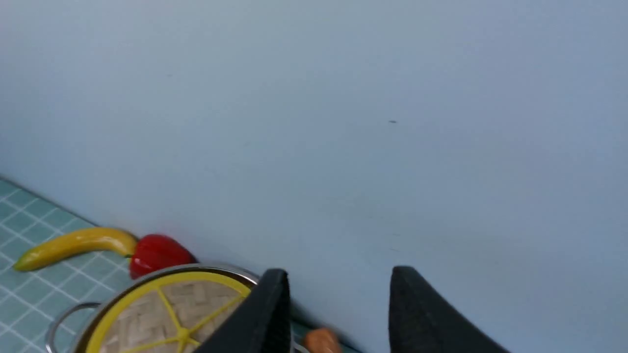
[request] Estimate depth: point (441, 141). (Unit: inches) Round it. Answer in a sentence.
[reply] From the lens, point (441, 141) is about 15 inches away.
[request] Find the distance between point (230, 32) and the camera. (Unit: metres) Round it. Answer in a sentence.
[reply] The distance between the lens and point (230, 32) is 0.40 metres.
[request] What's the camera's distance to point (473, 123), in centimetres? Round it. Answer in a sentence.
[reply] Looking through the camera, point (473, 123) is about 35 centimetres away.
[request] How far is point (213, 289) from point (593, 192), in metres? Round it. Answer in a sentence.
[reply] The distance from point (213, 289) to point (593, 192) is 0.46 metres.
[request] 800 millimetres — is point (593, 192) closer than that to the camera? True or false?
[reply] True.
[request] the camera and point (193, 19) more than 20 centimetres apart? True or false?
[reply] True.
